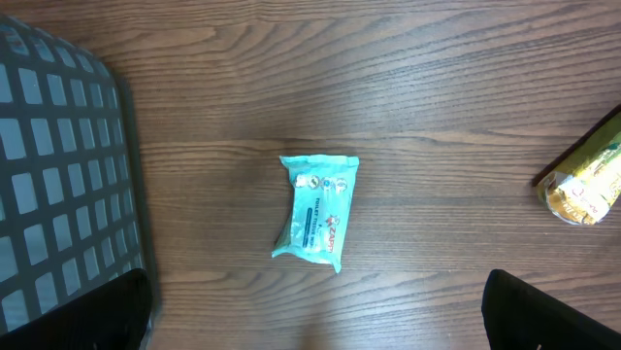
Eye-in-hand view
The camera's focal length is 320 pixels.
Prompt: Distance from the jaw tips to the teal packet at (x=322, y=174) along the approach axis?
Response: ~23.8 cm

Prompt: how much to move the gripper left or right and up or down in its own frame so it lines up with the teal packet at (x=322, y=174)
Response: 1.1 cm right, then 7.8 cm down

